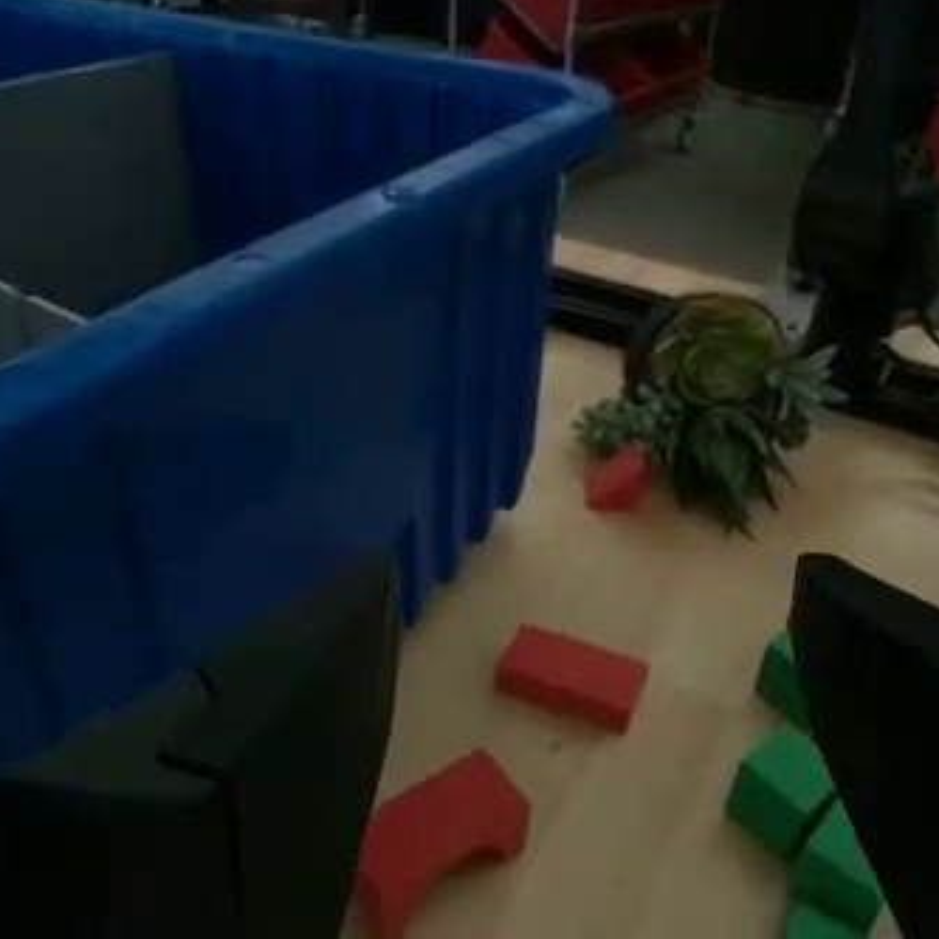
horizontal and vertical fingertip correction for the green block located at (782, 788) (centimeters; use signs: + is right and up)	8, -18
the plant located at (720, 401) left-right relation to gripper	right
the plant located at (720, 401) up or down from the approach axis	down
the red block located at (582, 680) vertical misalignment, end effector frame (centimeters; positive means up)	-17
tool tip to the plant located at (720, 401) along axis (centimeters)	40
